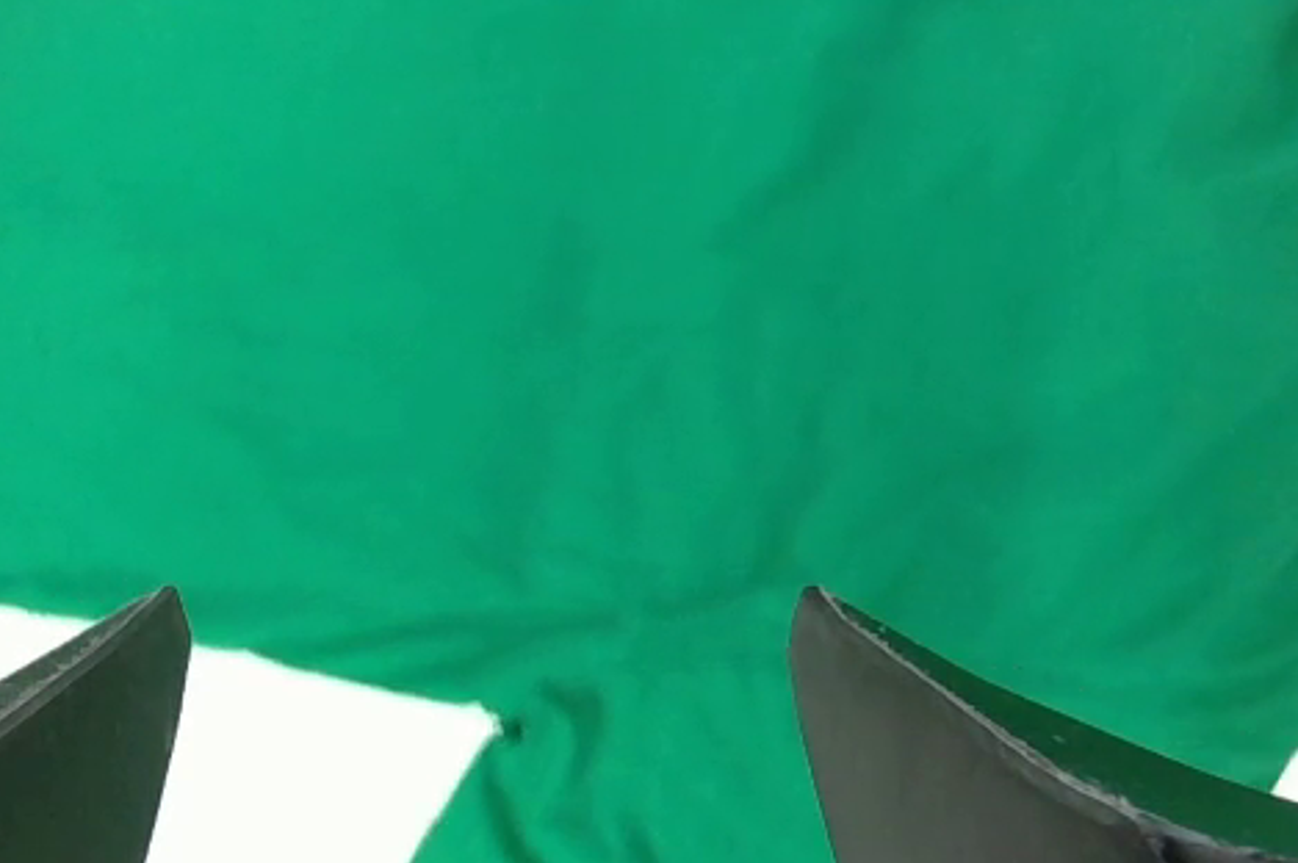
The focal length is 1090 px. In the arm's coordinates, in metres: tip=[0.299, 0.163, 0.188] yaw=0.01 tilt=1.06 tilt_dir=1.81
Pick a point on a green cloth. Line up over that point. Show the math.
Green cloth: pixel (494, 247)
Where the gripper would land: (723, 625)
Gap right in the picture: about -0.068 m
Gap up in the picture: about 0.121 m
Picture right, in the arm's axes = (cos(yaw), sin(yaw)) = (cos(0.01), sin(0.01)) = (1.000, 0.010)
Picture up, in the arm's axes = (-sin(yaw), cos(yaw)) = (-0.010, 1.000)
Move = gap right * picture right + gap up * picture up = -0.068 * (1.000, 0.010) + 0.121 * (-0.010, 1.000) = (-0.069, 0.120) m
Goal = tip + move = (0.299, 0.163) + (-0.069, 0.120) = (0.230, 0.283) m
Length of the move = sqrt((-0.069)^2 + 0.120^2) = 0.138 m
Lined up to begin with (within 0.02 m)? 0.138 >= 0.02, so no
